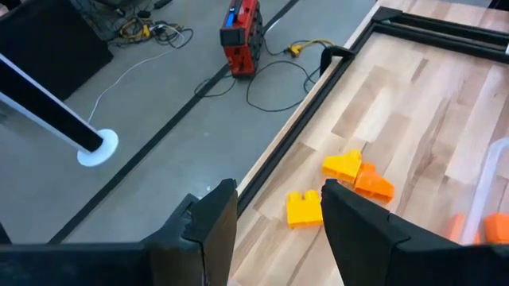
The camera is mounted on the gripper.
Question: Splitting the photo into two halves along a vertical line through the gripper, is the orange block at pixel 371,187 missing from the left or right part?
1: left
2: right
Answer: 1

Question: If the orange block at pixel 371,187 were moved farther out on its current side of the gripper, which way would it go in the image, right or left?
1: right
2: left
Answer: 1

